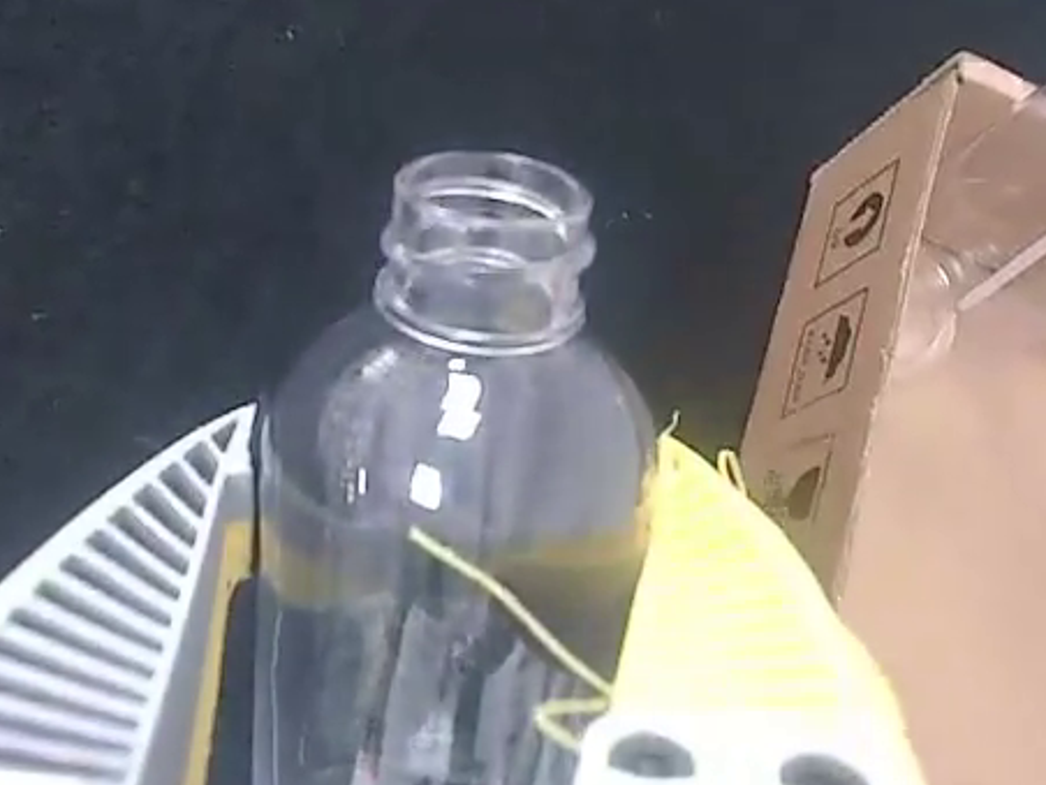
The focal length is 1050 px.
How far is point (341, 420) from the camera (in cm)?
11.2
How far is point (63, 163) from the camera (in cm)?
21.8
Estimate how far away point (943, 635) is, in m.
0.220
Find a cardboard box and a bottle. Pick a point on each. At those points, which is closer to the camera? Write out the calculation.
Cardboard box: pixel (977, 501), depth ≈ 23.3 cm
Bottle: pixel (454, 413), depth ≈ 10.9 cm
Comparison: 10.9 < 23.3
Answer: bottle
